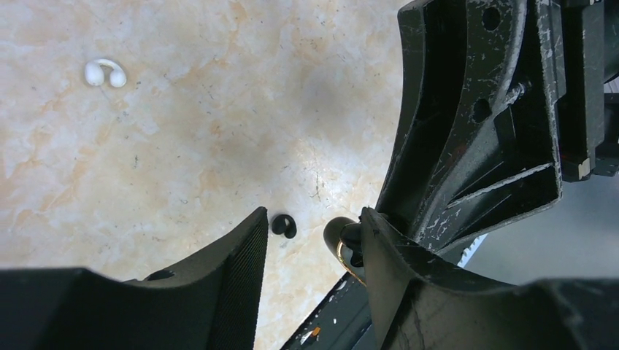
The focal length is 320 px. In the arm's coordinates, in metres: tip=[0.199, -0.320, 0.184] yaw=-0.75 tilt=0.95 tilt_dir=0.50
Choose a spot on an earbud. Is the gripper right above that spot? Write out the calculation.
Earbud: pixel (93, 71)
Where the gripper would land: (243, 197)
Gap right in the picture ~ -0.120 m
Gap up in the picture ~ 0.100 m
Picture right, in the arm's axes = (cos(yaw), sin(yaw)) = (cos(-0.75), sin(-0.75)) = (0.732, -0.682)
Picture up, in the arm's axes = (-sin(yaw), cos(yaw)) = (0.682, 0.732)
Move = gap right * picture right + gap up * picture up = -0.120 * (0.732, -0.682) + 0.100 * (0.682, 0.732) = (-0.020, 0.155) m
Target = tip + move = (0.199, -0.320) + (-0.020, 0.155) = (0.179, -0.165) m
Length of the move = sqrt((-0.020)**2 + 0.155**2) = 0.156 m
Lined up (within 0.02 m)? 0.156 >= 0.02, so no
